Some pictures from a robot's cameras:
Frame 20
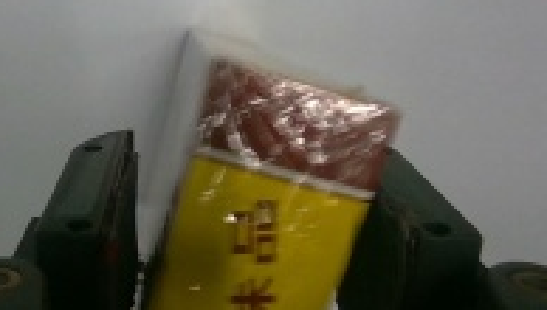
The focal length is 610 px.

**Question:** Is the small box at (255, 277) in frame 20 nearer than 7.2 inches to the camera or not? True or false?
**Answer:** True

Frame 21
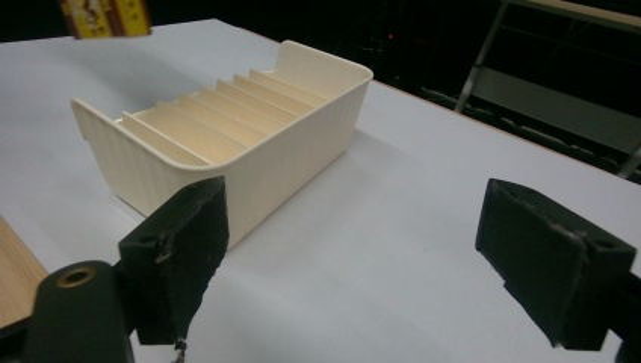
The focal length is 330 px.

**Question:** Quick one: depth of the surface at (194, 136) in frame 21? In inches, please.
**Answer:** 11.7

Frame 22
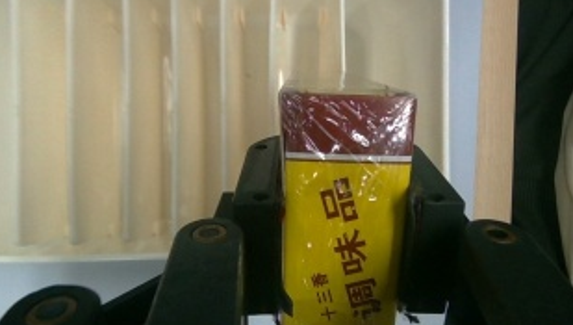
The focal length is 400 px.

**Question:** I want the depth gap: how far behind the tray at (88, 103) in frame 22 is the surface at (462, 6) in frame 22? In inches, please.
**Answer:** 2.3

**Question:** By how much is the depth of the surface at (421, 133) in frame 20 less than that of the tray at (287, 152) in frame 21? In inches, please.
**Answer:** 1.3

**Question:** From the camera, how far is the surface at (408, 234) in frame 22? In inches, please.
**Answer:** 3.1

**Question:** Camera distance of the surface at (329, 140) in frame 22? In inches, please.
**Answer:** 3.1

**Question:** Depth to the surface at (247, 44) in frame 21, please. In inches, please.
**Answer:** 24.1

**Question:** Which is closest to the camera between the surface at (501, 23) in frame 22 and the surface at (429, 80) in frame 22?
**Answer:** surface at (429, 80) in frame 22

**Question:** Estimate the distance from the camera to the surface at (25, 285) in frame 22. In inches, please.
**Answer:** 9.7

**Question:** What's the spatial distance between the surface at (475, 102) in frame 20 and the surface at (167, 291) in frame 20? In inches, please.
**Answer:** 5.7

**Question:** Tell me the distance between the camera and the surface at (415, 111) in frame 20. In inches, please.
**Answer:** 7.8

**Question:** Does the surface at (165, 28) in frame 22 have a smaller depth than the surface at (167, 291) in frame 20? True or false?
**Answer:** False

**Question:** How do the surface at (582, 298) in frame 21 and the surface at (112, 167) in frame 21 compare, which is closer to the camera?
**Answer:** surface at (582, 298) in frame 21

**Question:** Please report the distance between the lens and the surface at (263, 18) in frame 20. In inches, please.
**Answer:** 7.3

